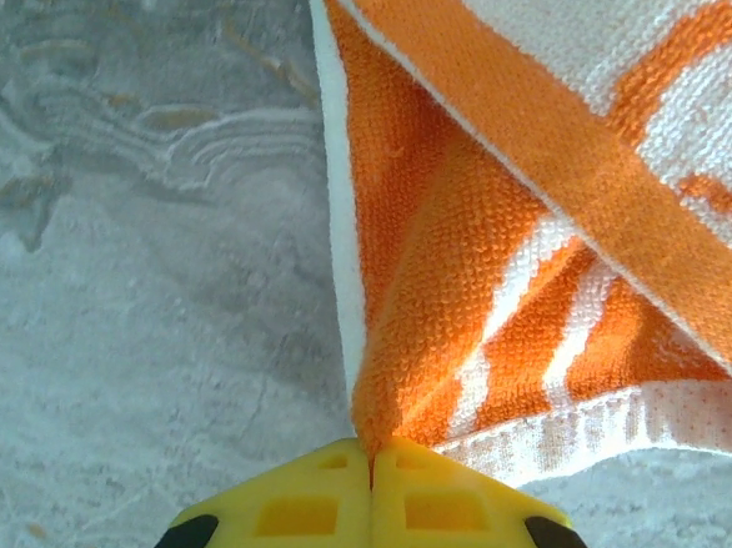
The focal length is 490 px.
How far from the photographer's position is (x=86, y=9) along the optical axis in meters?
0.105

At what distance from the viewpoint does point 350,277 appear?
10.1 centimetres

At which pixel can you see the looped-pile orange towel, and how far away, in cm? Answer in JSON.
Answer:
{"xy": [457, 270], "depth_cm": 8.8}

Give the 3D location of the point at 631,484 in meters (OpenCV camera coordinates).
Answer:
(0.064, 0.051, 0.117)

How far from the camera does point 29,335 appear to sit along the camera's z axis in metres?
0.105

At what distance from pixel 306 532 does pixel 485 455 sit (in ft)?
0.161

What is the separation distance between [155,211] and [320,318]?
0.043 metres

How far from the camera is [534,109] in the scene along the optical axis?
8.9 centimetres

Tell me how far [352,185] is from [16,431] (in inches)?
3.58

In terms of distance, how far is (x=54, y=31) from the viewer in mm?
105

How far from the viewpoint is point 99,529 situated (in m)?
0.107

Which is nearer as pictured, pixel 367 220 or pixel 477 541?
pixel 477 541

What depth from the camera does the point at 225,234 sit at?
0.356ft

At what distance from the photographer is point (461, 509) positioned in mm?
69

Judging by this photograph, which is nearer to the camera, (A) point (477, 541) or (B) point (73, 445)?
(A) point (477, 541)

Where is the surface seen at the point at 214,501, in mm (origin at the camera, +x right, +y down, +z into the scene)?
(-21, 31, 67)

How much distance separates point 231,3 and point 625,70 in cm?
8.3
